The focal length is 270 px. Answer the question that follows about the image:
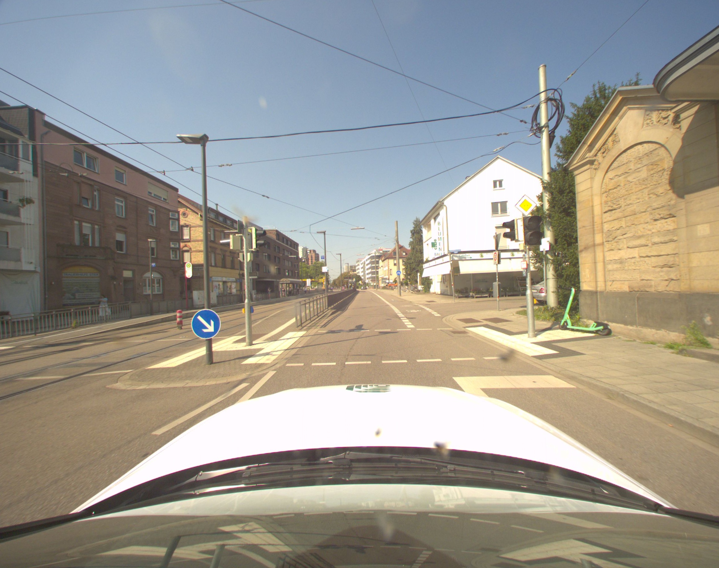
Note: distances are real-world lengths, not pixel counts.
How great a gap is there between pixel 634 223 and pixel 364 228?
1120 inches

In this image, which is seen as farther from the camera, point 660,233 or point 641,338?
point 641,338

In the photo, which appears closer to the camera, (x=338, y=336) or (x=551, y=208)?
(x=338, y=336)

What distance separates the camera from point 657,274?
5393mm

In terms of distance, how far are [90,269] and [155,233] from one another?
9.20 m

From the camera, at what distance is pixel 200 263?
129ft

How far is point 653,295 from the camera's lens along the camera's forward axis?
5477mm

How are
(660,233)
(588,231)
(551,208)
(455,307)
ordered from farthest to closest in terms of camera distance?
(455,307)
(551,208)
(588,231)
(660,233)

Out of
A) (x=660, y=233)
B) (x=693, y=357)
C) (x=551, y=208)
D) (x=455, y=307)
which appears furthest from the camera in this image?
(x=455, y=307)

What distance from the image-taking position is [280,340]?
25.2 ft

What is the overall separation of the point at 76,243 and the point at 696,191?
33997 mm

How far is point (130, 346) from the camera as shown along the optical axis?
834 cm

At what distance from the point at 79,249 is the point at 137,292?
695 cm

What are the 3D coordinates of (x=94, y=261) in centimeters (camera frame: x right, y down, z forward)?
(-2205, -169, 2193)

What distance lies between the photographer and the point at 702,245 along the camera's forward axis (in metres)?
4.60

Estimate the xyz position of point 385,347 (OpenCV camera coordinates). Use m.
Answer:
(0.50, 1.55, 6.53)

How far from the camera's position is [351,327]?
32.1 ft

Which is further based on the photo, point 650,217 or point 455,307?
point 455,307

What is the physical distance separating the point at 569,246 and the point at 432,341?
19.3ft

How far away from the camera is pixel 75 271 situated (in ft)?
69.7

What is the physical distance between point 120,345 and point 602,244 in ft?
46.2

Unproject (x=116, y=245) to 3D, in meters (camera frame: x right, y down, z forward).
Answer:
(-24.82, -3.66, 26.94)

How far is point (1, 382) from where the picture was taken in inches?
206
